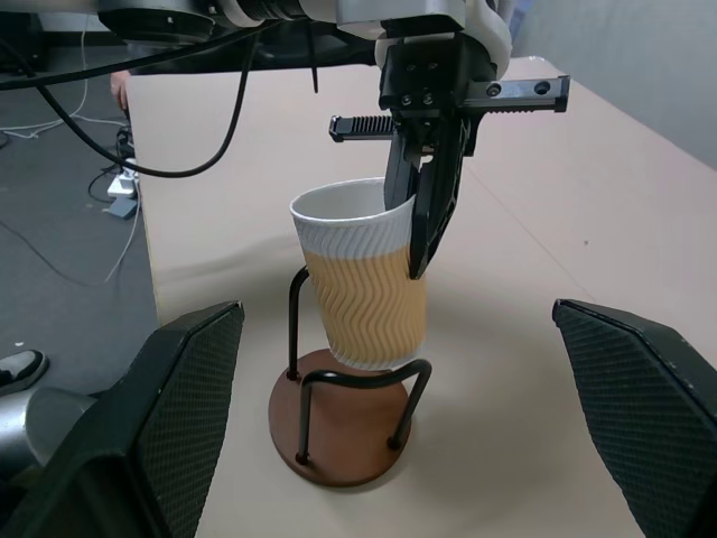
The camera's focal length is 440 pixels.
**Which one's nearer, the spot at pixel column 58, row 358 or the spot at pixel column 389, row 130?**
The spot at pixel column 389, row 130

**Which one's nearer, the spot at pixel column 602, row 55 or the spot at pixel column 312, row 504?**
The spot at pixel column 312, row 504

**Which one's nearer, the spot at pixel column 387, row 411 or the spot at pixel column 324, row 295?**
The spot at pixel column 324, row 295

**What distance is the brown-based holder @ column 347, row 432 from the camera at? A rough figure will do.**
Around 0.31 m

**What distance separates the spot at pixel column 428, row 476 from the camera? A rough figure will do.**
Around 0.30 m

**If you stretched a string from the spot at pixel column 324, row 295 straight to the brown-based holder @ column 347, row 432, how long would it be? A rough figure will do.**
Around 0.12 m

**How far is the spot at pixel column 312, row 504 from the spot at pixel column 602, row 55? A rough figure will do.**
Around 1.08 m

